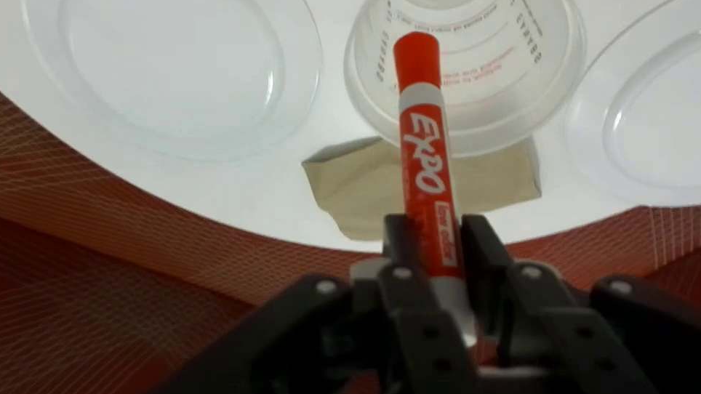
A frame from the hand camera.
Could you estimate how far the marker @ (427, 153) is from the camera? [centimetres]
17.5 centimetres
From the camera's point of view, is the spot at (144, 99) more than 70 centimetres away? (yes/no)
No
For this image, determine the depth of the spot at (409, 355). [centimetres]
9.2 centimetres
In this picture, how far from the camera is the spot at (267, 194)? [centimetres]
43.6 centimetres
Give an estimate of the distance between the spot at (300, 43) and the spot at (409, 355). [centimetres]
26.8 centimetres
